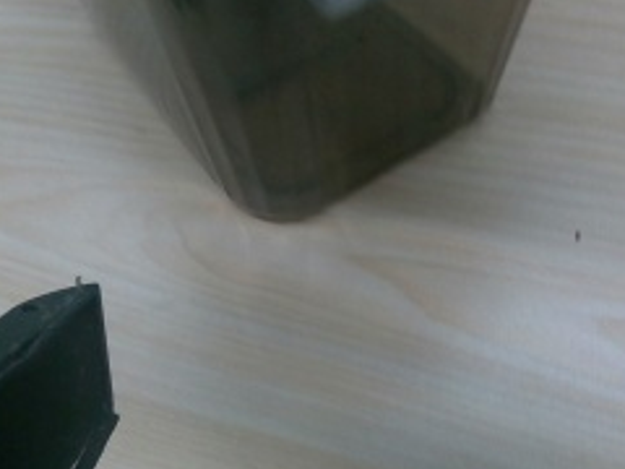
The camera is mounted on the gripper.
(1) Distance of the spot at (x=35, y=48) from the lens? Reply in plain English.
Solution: The distance from the camera to the spot at (x=35, y=48) is 0.284 metres.
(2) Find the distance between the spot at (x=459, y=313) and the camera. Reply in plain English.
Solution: In camera coordinates, the spot at (x=459, y=313) has a depth of 0.187 metres.
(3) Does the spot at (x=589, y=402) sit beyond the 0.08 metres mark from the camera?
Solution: yep
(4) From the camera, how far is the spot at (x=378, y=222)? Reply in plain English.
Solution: The distance between the camera and the spot at (x=378, y=222) comes out to 0.211 metres.
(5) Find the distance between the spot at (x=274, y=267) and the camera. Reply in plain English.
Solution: Measured from the camera, the spot at (x=274, y=267) is 0.203 metres away.
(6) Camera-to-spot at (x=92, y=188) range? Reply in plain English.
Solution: The spot at (x=92, y=188) lies at roughly 0.230 metres from the camera.
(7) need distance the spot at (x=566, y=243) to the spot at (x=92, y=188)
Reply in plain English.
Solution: Going straight from the spot at (x=566, y=243) to the spot at (x=92, y=188) covers 0.183 metres.
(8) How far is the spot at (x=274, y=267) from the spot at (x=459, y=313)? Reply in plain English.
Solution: The Euclidean distance from the spot at (x=274, y=267) to the spot at (x=459, y=313) measures 0.066 metres.
